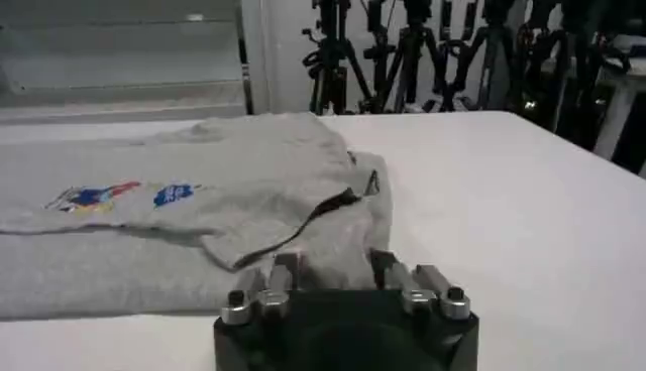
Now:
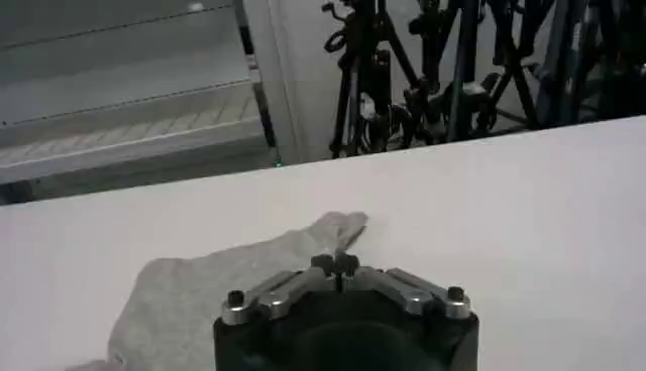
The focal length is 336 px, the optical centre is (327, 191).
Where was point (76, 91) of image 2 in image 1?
[90, 72]
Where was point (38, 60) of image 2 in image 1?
[63, 43]
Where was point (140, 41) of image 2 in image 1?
[153, 39]
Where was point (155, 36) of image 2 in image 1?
[166, 37]
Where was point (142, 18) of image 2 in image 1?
[158, 21]
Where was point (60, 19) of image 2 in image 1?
[89, 13]
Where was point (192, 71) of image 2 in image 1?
[192, 68]
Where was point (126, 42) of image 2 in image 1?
[141, 38]
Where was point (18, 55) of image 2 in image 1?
[47, 37]
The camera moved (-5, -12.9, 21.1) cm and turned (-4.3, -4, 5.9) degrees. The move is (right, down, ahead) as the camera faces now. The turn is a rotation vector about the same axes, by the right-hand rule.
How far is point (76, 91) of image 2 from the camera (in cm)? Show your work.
Match in image 1: (90, 72)
Lens distortion: small
Corrected for the turn = (90, 72) rotated by (4.3, 4, -5.9) degrees = (106, 73)
Shift in x = 106 - 76 = 30 px
Pixels from centre = 106 - 327 = -221 px
Depth = (focal length * move right - pixels from centre * move ahead) / shift = (336 * (-5) - (-221) * 21.1) / 30 = (-1680 - (-4663.1)) / 30 = 2983.1 / 30 = 99.4 cm
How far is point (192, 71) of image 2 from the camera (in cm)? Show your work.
Match in image 1: (192, 68)
Lens distortion: small
Corrected for the turn = (192, 68) rotated by (4.3, 4, -5.9) degrees = (202, 56)
Shift in y = 56 - 71 = -15 px
Pixels from centre = 56 - 191 = -135 px
Depth = (focal length * move down - pixels from centre * move ahead) / shift = (336 * (-12.9) - (-135) * 21.1) / (-15) = (-4334.4 - (-2848.5)) / (-15) = -1485.9 / (-15) = 99.1 cm
